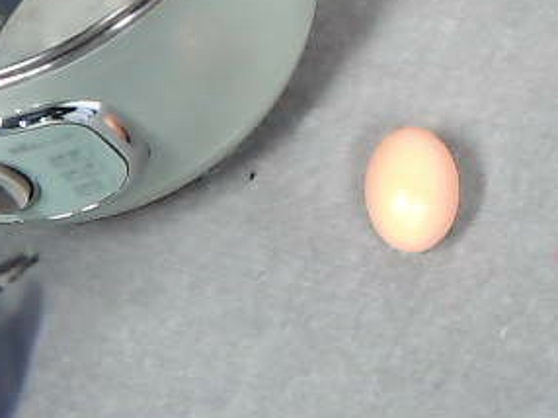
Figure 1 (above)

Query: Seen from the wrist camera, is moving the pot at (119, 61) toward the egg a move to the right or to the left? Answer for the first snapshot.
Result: Right
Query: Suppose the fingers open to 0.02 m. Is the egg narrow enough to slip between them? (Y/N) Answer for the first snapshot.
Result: N
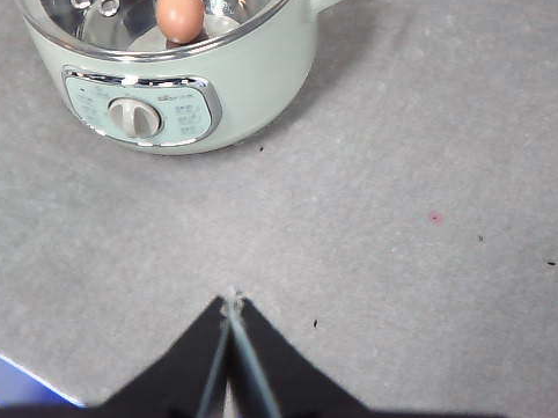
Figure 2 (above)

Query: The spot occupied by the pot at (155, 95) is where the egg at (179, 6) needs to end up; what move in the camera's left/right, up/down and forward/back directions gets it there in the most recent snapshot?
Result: 0.010 m to the left; 0.088 m down; 0.065 m back
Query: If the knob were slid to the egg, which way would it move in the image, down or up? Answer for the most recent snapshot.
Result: Up
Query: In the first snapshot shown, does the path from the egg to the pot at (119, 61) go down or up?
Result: Up
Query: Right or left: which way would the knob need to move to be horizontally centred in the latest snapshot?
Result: Right
